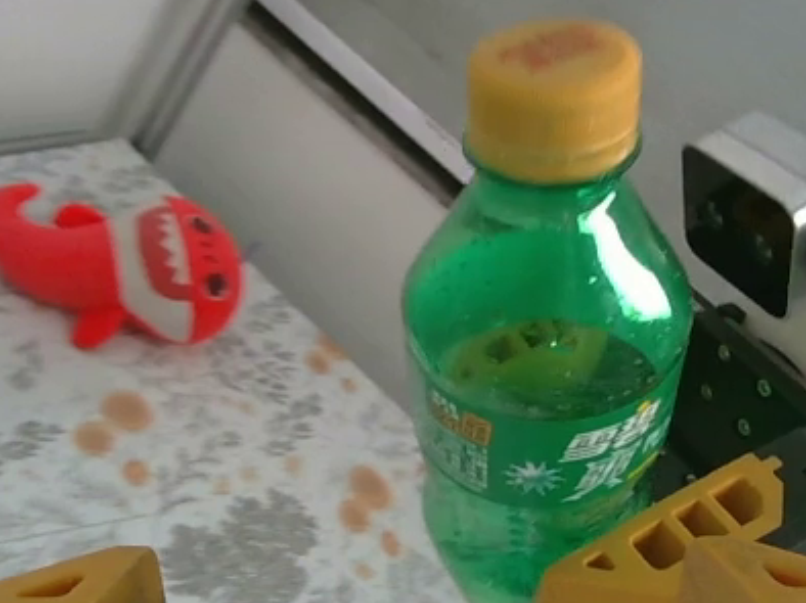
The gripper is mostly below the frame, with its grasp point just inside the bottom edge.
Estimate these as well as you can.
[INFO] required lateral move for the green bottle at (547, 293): Right
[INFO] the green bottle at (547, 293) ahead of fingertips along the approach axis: 6.9 cm
